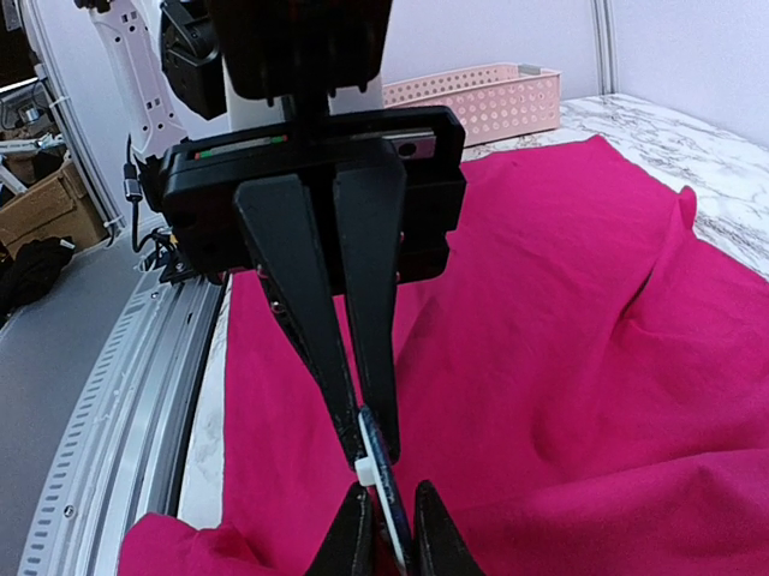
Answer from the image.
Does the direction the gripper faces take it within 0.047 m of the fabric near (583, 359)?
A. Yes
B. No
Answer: B. No
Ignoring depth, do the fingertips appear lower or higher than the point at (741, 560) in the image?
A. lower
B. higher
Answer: B. higher
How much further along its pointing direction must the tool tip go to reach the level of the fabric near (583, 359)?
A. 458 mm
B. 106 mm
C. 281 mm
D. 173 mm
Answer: B. 106 mm
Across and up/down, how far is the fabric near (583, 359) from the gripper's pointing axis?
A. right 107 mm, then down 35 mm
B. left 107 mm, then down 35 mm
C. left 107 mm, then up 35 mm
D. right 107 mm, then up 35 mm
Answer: A. right 107 mm, then down 35 mm
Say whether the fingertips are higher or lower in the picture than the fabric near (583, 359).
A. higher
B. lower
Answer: B. lower
